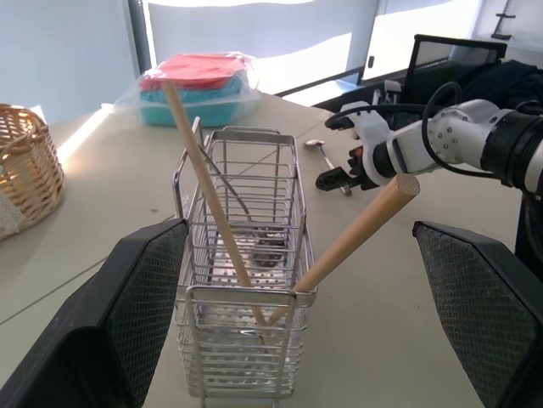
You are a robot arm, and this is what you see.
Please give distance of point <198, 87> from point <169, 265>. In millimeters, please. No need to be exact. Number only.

604

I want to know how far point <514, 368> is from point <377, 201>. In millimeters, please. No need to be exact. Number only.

60

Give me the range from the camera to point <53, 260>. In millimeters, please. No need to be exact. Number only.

361

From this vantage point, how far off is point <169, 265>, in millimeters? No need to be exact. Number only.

85

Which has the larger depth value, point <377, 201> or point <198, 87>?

point <198, 87>

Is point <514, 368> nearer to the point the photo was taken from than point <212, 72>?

yes

